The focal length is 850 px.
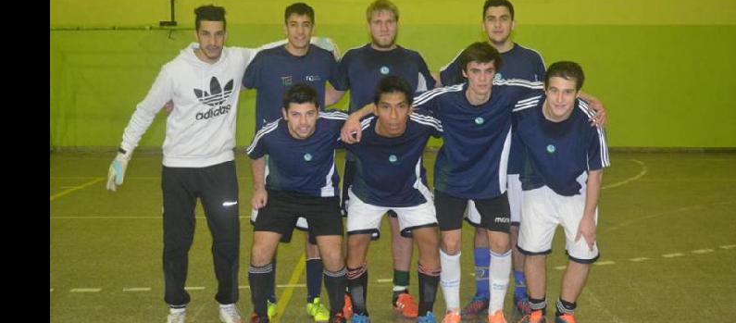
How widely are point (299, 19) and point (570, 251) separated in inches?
85.7

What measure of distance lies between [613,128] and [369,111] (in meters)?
12.1

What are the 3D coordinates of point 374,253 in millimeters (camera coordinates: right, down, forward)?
(58, 807, 7463)

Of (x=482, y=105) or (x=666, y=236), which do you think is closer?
(x=482, y=105)

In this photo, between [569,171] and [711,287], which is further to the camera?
[711,287]

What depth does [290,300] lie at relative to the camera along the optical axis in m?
5.99

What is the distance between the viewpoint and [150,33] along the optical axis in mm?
15830

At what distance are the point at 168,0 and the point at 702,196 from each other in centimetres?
1000

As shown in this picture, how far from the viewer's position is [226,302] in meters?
5.34

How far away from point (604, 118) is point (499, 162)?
0.66 m

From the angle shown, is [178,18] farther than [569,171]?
Yes

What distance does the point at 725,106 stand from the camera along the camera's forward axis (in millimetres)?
16116

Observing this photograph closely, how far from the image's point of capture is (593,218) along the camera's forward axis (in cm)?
495

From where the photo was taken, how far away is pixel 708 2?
1577 centimetres

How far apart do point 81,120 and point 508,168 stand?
41.6 ft

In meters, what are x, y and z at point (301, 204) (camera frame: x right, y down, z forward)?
(-0.40, 0.25, 5.09)

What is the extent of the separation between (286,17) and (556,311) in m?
2.51

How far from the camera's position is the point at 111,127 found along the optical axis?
16.2m

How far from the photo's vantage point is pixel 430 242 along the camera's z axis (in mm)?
5092

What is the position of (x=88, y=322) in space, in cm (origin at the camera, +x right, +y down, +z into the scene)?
(-180, 104, 553)

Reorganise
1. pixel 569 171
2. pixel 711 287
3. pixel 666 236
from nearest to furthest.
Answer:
1. pixel 569 171
2. pixel 711 287
3. pixel 666 236

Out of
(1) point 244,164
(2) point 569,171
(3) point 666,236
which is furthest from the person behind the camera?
(1) point 244,164

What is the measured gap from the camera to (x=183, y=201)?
17.1 ft
